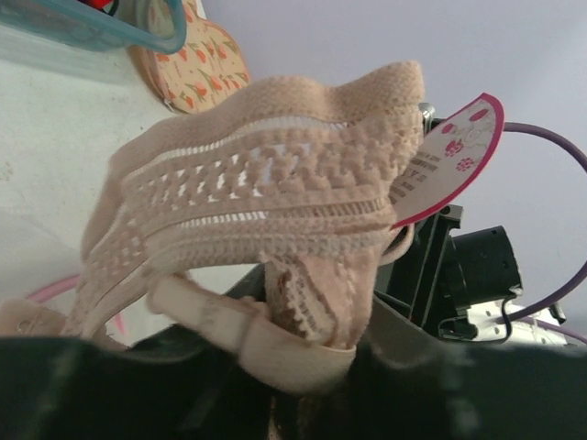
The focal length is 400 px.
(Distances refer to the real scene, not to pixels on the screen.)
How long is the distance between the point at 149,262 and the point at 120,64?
1.524 feet

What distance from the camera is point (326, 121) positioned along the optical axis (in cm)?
7.4

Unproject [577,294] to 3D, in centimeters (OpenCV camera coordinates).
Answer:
(61.3, 16.2, 80.9)

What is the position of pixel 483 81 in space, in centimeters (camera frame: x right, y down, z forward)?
(34.7, -25.3, 70.1)

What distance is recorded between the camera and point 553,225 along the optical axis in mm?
753

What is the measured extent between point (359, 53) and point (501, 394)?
0.792 metres

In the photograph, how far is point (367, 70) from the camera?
0.746 metres

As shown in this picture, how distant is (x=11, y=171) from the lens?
1.036 feet

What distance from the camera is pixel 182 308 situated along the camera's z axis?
78mm

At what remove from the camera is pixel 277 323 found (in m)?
0.075

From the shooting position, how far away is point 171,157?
8.5cm

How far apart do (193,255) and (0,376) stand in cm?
4.5

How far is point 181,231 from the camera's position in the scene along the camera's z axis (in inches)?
3.13

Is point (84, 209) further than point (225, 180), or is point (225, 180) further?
point (84, 209)

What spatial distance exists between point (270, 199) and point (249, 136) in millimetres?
13

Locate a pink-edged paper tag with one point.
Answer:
(447, 156)

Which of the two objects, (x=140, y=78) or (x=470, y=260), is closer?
(x=470, y=260)
